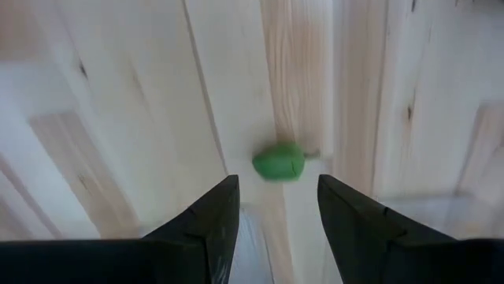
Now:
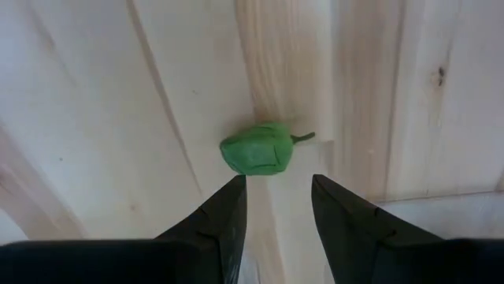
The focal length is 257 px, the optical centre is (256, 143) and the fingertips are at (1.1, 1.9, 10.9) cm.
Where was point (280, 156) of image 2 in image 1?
[297, 168]
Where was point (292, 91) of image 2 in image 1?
[305, 121]
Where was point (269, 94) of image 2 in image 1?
[288, 123]
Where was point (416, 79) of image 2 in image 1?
[392, 114]
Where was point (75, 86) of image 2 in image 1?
[151, 114]
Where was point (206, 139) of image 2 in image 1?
[240, 152]
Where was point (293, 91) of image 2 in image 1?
[305, 122]
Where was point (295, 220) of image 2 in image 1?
[303, 216]
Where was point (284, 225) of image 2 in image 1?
[294, 220]
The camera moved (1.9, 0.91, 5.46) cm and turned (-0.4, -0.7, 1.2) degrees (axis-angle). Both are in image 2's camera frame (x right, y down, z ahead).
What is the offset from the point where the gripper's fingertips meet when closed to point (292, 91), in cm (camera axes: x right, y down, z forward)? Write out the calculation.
Match in image 1: (305, 121)
Lens distortion: small
With the camera's turn undone = (305, 121) rotated by (0.4, 0.7, -1.2) degrees = (308, 118)
Disparity in y = 118 - 91 = 27 px
Pixels from centre = 118 - 143 = -25 px
Depth = (focal length * move down - pixels from centre * move ahead) / disparity = (257 * 0.91 - (-25) * 5.46) / 27 = (233.87 - (-136.5)) / 27 = 370.37 / 27 = 13.7 cm
Right of the camera = (x - centre x) * depth / focal length = (292 - 256) * 13.7 / 257 = 1.9 cm
Down from the camera = (y - centre y) * depth / focal length = (91 - 143) * 13.7 / 257 = -2.8 cm
Offset = (right, down, depth) - fingertips = (1.9, -2.8, 13.7) - (1.1, 1.9, 10.9) = (0.8, -4.7, 2.8) cm
Between the fingers? no
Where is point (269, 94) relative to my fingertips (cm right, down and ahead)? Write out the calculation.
Match in image 1: (288, 123)
Lens distortion: small
With the camera's turn undone = (288, 123) rotated by (0.4, 0.7, -1.2) degrees = (291, 120)
Disparity in y = 120 - 94 = 26 px
Pixels from centre = 120 - 143 = -23 px
Depth = (focal length * move down - pixels from centre * move ahead) / disparity = (257 * 0.91 - (-23) * 5.46) / 26 = (233.87 - (-125.58)) / 26 = 359.45 / 26 = 13.8 cm
Right of the camera = (x - centre x) * depth / focal length = (269 - 256) * 13.8 / 257 = 0.7 cm
Down from the camera = (y - centre y) * depth / focal length = (94 - 143) * 13.8 / 257 = -2.6 cm
Offset = (right, down, depth) - fingertips = (0.7, -2.6, 13.8) - (1.1, 1.9, 10.9) = (-0.4, -4.5, 2.9) cm
Between the fingers? no
